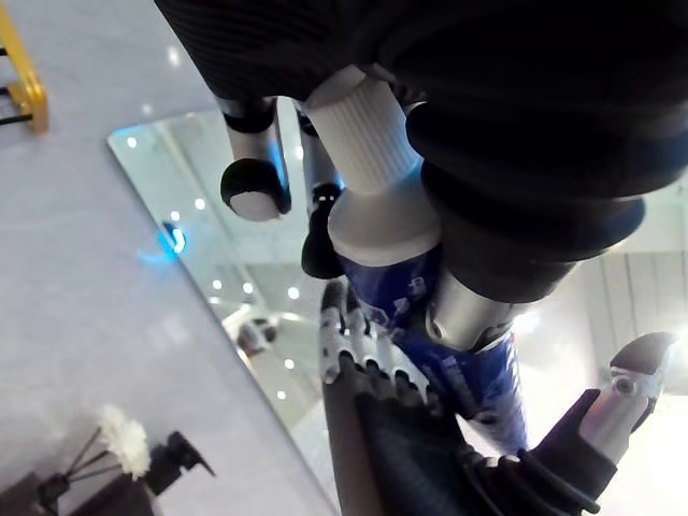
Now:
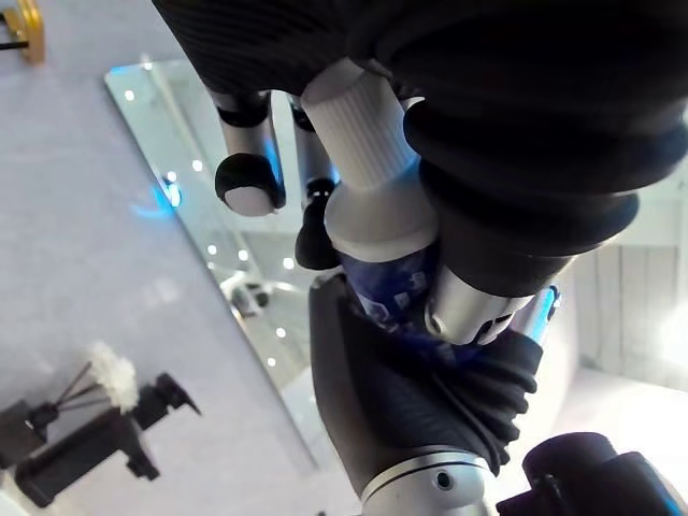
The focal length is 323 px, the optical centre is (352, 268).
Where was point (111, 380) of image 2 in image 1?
[121, 446]
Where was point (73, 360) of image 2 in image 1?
[83, 425]
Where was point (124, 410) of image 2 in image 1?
[136, 476]
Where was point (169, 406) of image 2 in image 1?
[182, 468]
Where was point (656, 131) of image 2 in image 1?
on the gripper
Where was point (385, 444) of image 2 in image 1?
out of view
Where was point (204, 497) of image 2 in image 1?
out of view
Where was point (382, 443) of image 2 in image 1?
out of view
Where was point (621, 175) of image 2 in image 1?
on the gripper
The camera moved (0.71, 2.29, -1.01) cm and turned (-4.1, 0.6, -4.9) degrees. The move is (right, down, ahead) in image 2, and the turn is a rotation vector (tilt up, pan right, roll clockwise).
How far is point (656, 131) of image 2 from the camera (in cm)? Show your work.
Match in image 1: it moves with the camera, so can't triangulate
Depth: about 5.1 cm
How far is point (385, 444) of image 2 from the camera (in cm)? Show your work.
Match in image 1: out of view, so can't triangulate
Depth: about 13.5 cm
